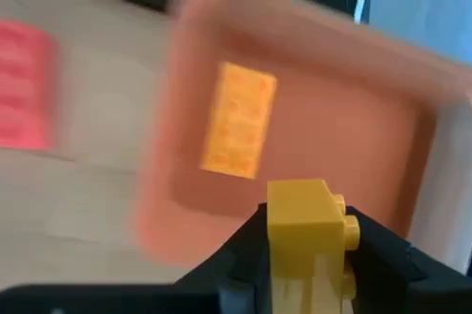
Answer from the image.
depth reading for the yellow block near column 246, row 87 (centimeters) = 21.6
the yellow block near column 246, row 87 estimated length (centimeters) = 7.3
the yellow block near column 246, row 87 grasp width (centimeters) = 3.8
